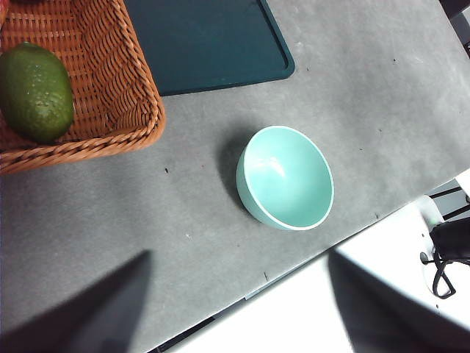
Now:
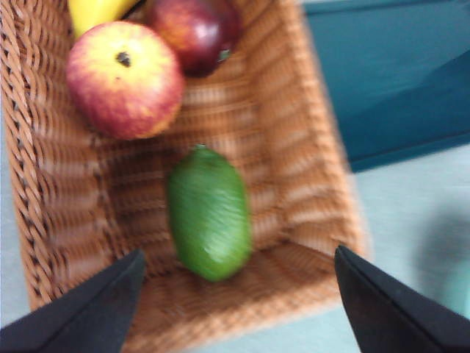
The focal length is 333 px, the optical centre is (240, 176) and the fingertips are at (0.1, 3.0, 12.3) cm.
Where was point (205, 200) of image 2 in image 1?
[29, 68]
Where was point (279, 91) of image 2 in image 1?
[97, 18]
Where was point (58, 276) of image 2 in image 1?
out of view
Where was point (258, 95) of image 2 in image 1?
[82, 26]
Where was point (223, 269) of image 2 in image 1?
[48, 123]
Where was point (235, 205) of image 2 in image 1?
[57, 77]
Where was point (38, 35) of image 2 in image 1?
out of view
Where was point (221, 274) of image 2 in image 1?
[47, 127]
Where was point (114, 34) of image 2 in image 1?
out of view
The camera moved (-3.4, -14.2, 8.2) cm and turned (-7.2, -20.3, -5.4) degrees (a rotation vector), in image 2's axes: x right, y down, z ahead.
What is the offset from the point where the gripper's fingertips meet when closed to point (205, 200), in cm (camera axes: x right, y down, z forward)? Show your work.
Same point in image 1: (29, 68)
Lens distortion: small
Without the rotation = (29, 68) rotated by (7.2, 20.3, 5.4) degrees = (174, 25)
Disparity in y = 25 - 200 = -175 px
Pixels from centre = 25 - 176 = -151 px
Depth = (focal length × move down - pixels from centre × move ahead) / disparity = (333 × (-14.2) - (-151) × 8.2) / (-175) = (-4728.6 - (-1238.2)) / (-175) = -3490.4 / (-175) = 19.9 cm
Right of the camera = (x - centre x) × depth / focal length = (205 - 240) × 19.9 / 333 = -2.1 cm
Down from the camera = (y - centre y) × depth / focal length = (200 - 176) × 19.9 / 333 = 1.4 cm
From the fingertips = (right, down, depth) - fingertips = (-2.1, 1.4, 19.9) - (0.1, 3.0, 12.3) = (-2.2, -1.6, 7.6) cm
Would closing now pinch that exact spot? no
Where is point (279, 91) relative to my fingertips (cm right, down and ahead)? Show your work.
Same point in image 1: (97, 18)
Lens distortion: small
Without the rotation = (97, 18) rotated by (7.2, 20.3, 5.4) degrees = (235, -30)
Disparity in y = -30 - 91 = -121 px
Pixels from centre = -30 - 176 = -206 px
Depth = (focal length × move down - pixels from centre × move ahead) / disparity = (333 × (-14.2) - (-206) × 8.2) / (-121) = (-4728.6 - (-1689.2)) / (-121) = -3039.4 / (-121) = 25.1 cm
Right of the camera = (x - centre x) × depth / focal length = (279 - 240) × 25.1 / 333 = 2.9 cm
Down from the camera = (y - centre y) × depth / focal length = (91 - 176) × 25.1 / 333 = -6.4 cm
From the fingertips = (right, down, depth) - fingertips = (2.9, -6.4, 25.1) - (0.1, 3.0, 12.3) = (2.8, -9.4, 12.8) cm
Would closing now pinch that exact spot? no
